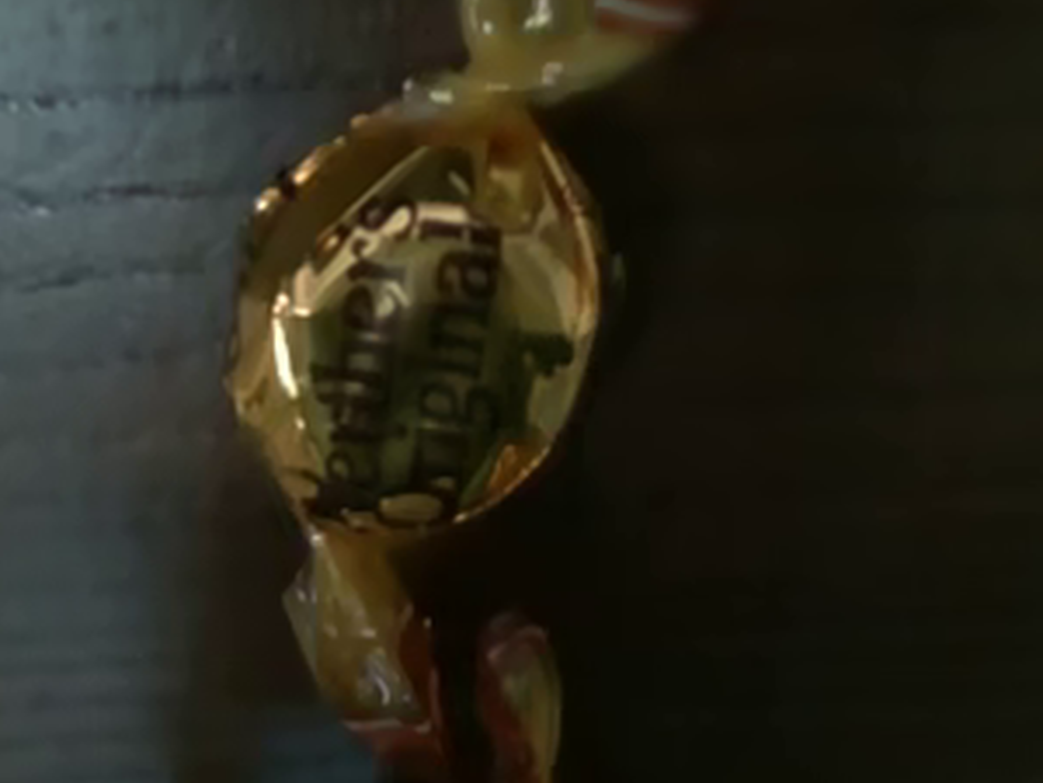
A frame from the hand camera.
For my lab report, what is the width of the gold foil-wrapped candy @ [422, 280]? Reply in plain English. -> Roughly 0.021 metres.
